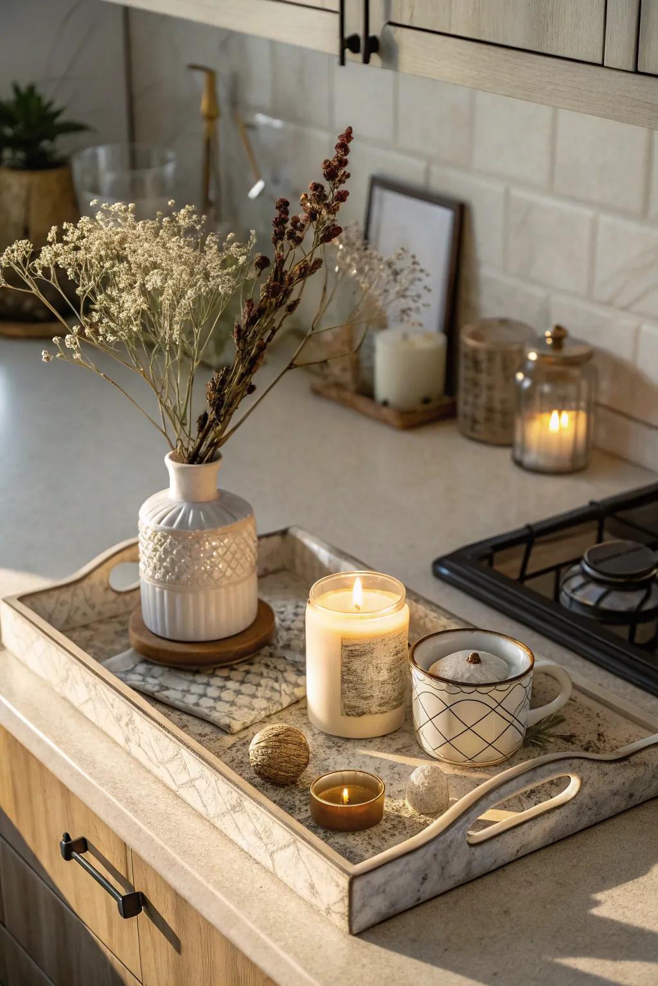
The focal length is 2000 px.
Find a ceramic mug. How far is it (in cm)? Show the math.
Location: (477, 705)
Opposite edges: (414, 709), (569, 683)
Apparent span = sqrt((569 - 414)^2 + (709 - 683)^2) = 157 px
True span ≈ 11.9 cm
Depth = focal length * true span / apparent span = 2000 * 11.9 / 157 = 151.6 cm
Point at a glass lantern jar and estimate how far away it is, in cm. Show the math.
Location: (554, 404)
Opposite edges: (549, 471), (560, 325)
Apparent span = sqrt((560 - 549)^2 + (471 - 325)^2) = 146 px
True span ≈ 15.2 cm
Depth = focal length * true span / apparent span = 2000 * 15.2 / 146 = 208.2 cm
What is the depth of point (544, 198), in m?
2.145
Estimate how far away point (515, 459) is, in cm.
212.1
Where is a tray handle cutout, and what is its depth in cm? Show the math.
Location: (529, 811)
Opposite edges: (466, 841), (579, 778)
Apparent span = sqrt((579 - 466)^2 + (841 - 778)^2) = 129 px
True span ≈ 9.2 cm
Depth = focal length * true span / apparent span = 2000 * 9.2 / 129 = 142.6 cm
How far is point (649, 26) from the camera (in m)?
1.424
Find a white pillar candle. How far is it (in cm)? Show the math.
Location: (357, 655)
Opposite edges: (355, 737), (357, 572)
Apparent span = sqrt((357 - 355)^2 + (737 - 572)^2) = 165 px
True span ≈ 12.8 cm
Depth = focal length * true span / apparent span = 2000 * 12.8 / 165 = 155.2 cm
